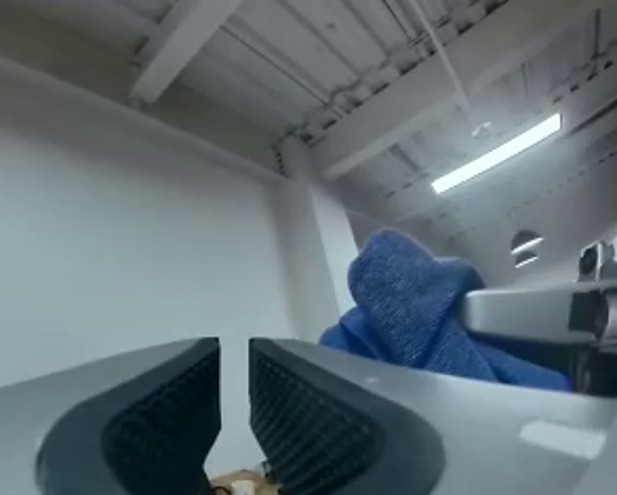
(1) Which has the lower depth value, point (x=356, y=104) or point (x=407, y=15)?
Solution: Point (x=407, y=15) is the nearer one.
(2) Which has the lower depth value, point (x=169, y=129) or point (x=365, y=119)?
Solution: Point (x=169, y=129) is the nearer one.
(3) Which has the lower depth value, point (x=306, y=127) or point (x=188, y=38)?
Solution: Point (x=188, y=38) is the nearer one.
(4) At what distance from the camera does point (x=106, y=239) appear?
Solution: That's 1.37 m.
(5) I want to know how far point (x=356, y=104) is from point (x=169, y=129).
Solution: My estimate is 1.58 m.
